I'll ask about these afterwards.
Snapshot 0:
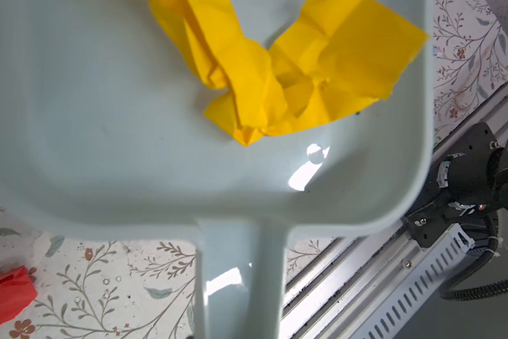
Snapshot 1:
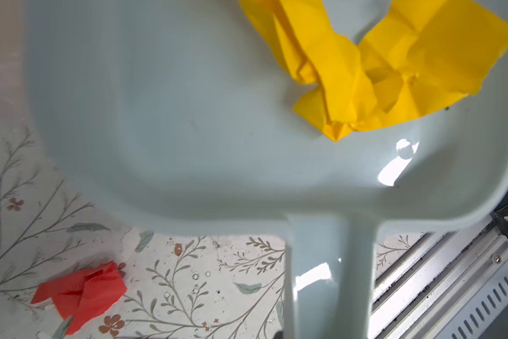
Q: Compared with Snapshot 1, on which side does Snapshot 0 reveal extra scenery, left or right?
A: Right
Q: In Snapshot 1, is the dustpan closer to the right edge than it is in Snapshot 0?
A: Yes
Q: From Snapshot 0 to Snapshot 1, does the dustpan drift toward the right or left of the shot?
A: Right
